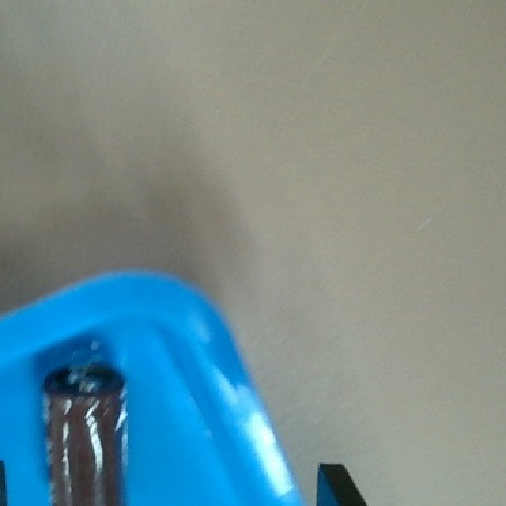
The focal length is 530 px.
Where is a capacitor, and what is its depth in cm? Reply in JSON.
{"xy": [85, 456], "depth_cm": 17.0}
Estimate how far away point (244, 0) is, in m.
0.18
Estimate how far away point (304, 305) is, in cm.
20.8
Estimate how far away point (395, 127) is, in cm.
19.4
